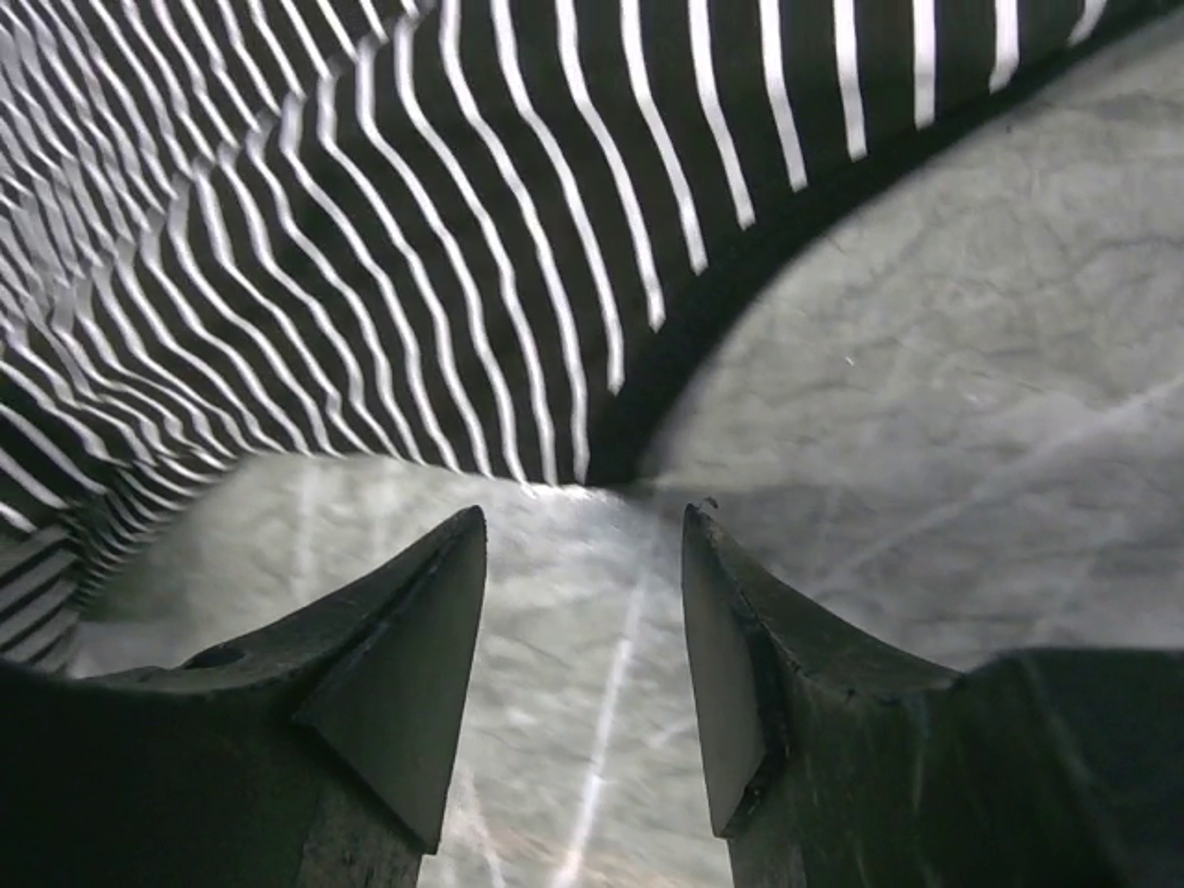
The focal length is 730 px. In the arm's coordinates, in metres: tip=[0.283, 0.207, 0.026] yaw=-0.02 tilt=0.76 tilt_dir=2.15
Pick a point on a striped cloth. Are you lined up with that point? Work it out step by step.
Striped cloth: pixel (404, 230)
Going straight down, the gripper lands at: (618, 506)
Error right in the picture ~ -0.054 m
Error up in the picture ~ 0.060 m
Picture right, in the arm's axes = (cos(yaw), sin(yaw)) = (cos(-0.02), sin(-0.02)) = (1.000, -0.020)
Picture up, in the arm's axes = (-sin(yaw), cos(yaw)) = (0.020, 1.000)
Move = error right * picture right + error up * picture up = -0.054 * (1.000, -0.020) + 0.060 * (0.020, 1.000) = (-0.053, 0.061) m
Goal = tip + move = (0.283, 0.207) + (-0.053, 0.061) = (0.230, 0.268) m
Length of the move = sqrt((-0.053)**2 + 0.061**2) = 0.081 m
Lined up (within 0.02 m)? 0.081 >= 0.02, so no
